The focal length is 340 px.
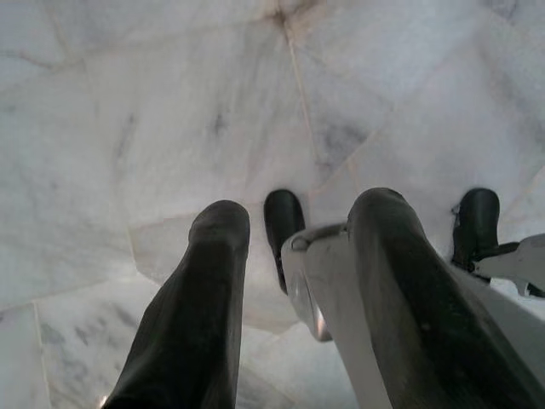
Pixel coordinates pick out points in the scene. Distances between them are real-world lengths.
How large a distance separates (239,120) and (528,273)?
49.1 cm

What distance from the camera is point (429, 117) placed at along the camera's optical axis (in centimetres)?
62.5

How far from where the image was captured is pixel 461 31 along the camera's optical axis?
61.0 centimetres

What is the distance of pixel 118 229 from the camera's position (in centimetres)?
63.5

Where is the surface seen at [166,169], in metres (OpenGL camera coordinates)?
(-0.196, 0.070, -0.630)

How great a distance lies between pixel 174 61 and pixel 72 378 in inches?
25.08

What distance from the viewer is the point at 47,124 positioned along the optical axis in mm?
618

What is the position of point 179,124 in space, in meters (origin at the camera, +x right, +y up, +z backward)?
(-0.170, 0.151, -0.623)

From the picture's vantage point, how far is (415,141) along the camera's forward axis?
62.5cm

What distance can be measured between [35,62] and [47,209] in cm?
26.6

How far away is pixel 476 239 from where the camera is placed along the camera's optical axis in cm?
56.3

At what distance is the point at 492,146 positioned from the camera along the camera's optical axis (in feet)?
2.056

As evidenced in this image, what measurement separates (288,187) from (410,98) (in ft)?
0.907

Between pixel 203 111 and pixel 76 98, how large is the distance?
0.233 m

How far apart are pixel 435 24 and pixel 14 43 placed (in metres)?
0.757

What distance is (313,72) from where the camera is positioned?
615mm

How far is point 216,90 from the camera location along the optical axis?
24.29 inches

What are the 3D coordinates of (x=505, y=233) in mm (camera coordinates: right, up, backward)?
(444, -49, -644)
